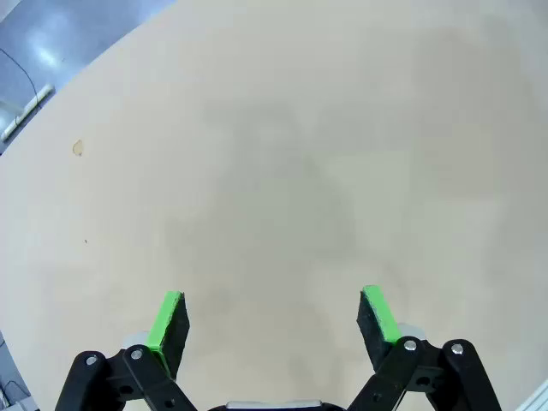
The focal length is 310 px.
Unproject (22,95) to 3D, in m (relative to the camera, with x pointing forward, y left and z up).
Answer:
(1.425, 1.615, 0.745)

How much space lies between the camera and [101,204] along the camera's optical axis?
0.278 metres

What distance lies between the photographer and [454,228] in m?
0.238

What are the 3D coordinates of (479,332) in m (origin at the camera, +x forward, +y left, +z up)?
(0.223, -0.188, -0.111)

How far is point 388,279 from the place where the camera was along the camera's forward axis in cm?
24.0

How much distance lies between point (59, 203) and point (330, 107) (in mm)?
298

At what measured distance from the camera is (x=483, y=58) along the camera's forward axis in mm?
252

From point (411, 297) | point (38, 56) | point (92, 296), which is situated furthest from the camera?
point (38, 56)

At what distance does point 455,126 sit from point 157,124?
0.935 ft

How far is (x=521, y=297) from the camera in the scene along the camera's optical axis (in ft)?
0.724

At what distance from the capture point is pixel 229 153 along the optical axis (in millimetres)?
268

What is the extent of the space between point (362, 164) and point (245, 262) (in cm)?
12.9

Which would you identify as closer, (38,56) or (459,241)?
(459,241)

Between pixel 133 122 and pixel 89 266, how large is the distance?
0.500 ft

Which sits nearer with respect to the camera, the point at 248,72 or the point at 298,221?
the point at 298,221

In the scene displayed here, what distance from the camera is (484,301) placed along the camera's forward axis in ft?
0.743

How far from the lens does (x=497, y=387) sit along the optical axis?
212 millimetres

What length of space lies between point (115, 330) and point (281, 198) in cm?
20.6

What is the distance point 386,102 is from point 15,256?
1.477 feet

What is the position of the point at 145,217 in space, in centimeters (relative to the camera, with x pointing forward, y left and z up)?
(27.0, 11.7, -0.6)

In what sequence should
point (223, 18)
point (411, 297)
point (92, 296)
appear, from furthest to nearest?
point (223, 18), point (92, 296), point (411, 297)

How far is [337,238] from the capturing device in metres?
0.249
